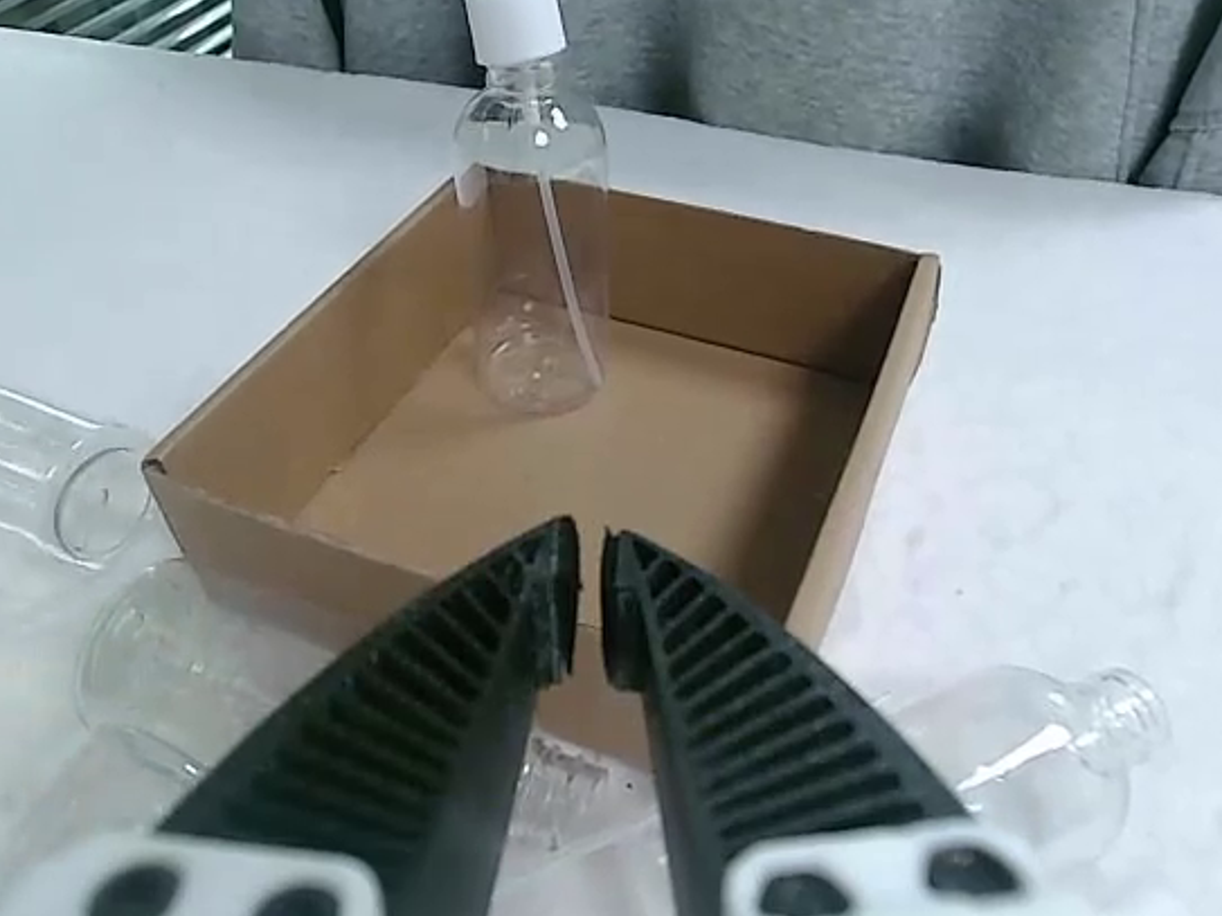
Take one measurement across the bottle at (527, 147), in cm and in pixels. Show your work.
Actual span ≈ 3.9 cm
Edges: (457, 149), (605, 146)
Apparent span = √((605 - 457)² + (149 - 146)²) = 148 px
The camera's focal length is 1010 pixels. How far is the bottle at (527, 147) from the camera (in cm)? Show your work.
Distance from the camera = focal length × actual span / apparent span = 1010 × 3.9 / 148 = 26.6 cm
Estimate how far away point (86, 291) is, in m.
0.364
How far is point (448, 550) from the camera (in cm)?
26.9
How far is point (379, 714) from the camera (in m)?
0.099
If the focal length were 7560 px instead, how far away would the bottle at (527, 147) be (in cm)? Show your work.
Distance from the camera = focal length × actual span / apparent span = 7560 × 3.9 / 148 = 199.2 cm
